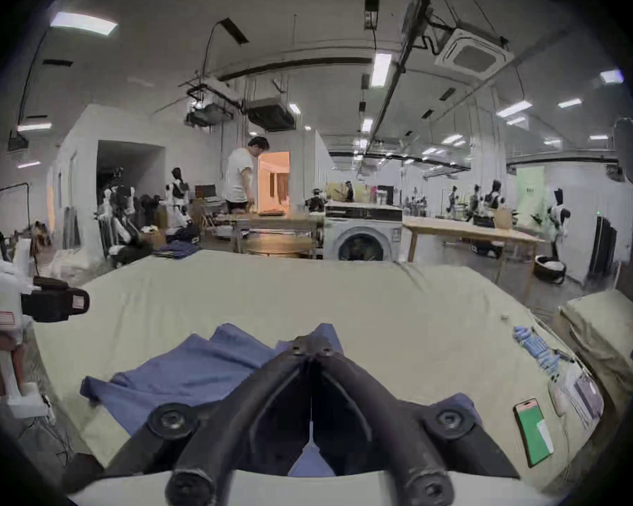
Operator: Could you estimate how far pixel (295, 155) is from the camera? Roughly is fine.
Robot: ~588 cm
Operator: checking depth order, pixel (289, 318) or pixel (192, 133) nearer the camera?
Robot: Pixel (289, 318)
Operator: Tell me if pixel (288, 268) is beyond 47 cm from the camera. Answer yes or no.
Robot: Yes
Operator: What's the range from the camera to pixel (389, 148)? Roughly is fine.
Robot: ~722 cm
